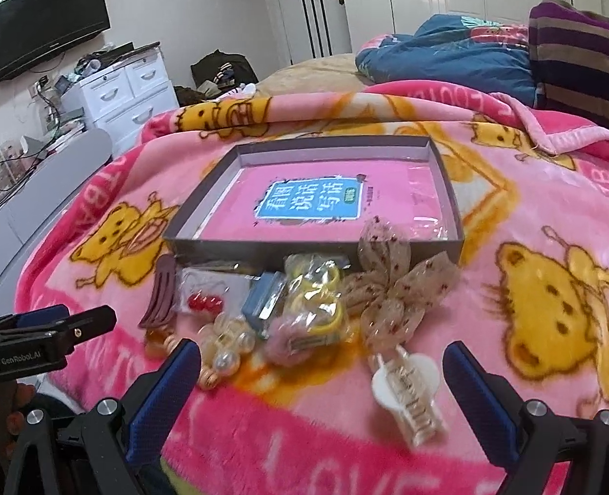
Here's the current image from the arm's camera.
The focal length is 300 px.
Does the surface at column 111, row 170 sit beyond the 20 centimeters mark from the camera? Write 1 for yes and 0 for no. 1
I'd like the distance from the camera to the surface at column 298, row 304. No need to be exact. From where the picture was taken, the surface at column 298, row 304 is about 21 centimeters away.
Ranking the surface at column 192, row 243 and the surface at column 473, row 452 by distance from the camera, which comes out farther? Between the surface at column 192, row 243 and the surface at column 473, row 452, the object deeper in the scene is the surface at column 192, row 243.
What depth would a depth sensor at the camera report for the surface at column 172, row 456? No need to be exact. The distance from the camera to the surface at column 172, row 456 is 18 centimeters.
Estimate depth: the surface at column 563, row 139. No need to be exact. The surface at column 563, row 139 sits 35 centimeters from the camera.
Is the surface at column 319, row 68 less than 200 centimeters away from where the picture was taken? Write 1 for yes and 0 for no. 1
